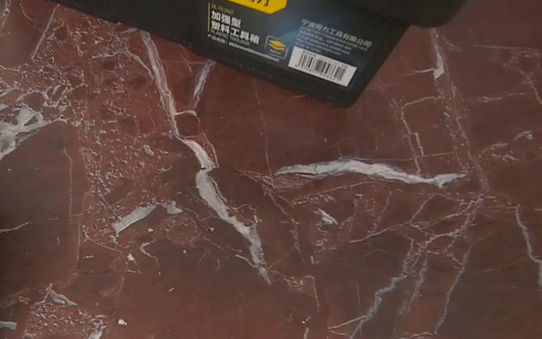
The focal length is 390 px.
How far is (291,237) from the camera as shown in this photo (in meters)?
0.276

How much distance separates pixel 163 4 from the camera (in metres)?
0.280

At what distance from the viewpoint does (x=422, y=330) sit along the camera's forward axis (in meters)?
0.268

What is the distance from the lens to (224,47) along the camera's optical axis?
29.6cm

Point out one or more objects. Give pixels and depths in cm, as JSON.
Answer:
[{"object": "toolbox", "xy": [233, 5], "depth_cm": 26.0}]

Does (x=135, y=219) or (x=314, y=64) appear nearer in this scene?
(x=135, y=219)

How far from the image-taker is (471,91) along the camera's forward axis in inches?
13.65

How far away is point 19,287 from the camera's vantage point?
0.226m

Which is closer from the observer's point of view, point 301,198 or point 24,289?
point 24,289

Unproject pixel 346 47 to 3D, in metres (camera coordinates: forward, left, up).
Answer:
(0.262, -0.041, 0.068)

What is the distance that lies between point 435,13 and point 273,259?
0.153 meters

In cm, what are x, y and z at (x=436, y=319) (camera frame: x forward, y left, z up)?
(27.3, -10.1, -9.0)

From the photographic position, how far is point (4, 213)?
24.2 cm

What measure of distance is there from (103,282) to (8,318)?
6.5 cm

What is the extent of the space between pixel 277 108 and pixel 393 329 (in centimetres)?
16.3

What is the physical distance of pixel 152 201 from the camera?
26.7cm

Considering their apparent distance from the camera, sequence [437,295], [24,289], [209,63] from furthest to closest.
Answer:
[209,63] → [437,295] → [24,289]

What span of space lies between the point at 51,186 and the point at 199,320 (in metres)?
0.139
